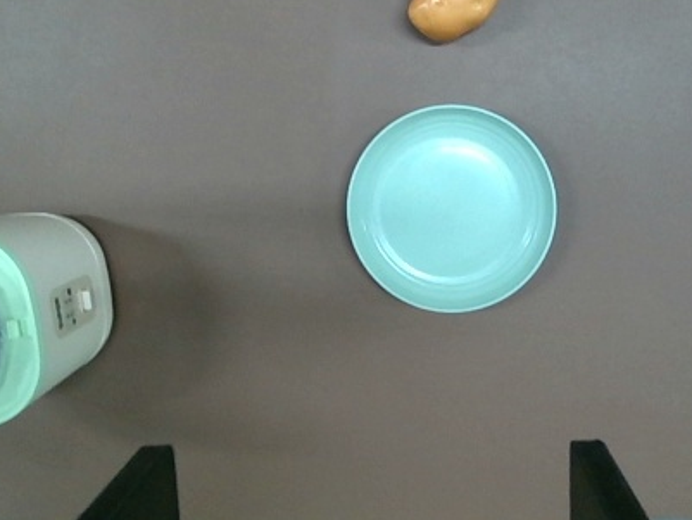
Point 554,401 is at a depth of 66.7 centimetres.
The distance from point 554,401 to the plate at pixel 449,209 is 22.4 centimetres.
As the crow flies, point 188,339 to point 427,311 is 24.6 centimetres.
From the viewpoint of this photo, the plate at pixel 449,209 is 63.8 centimetres away.
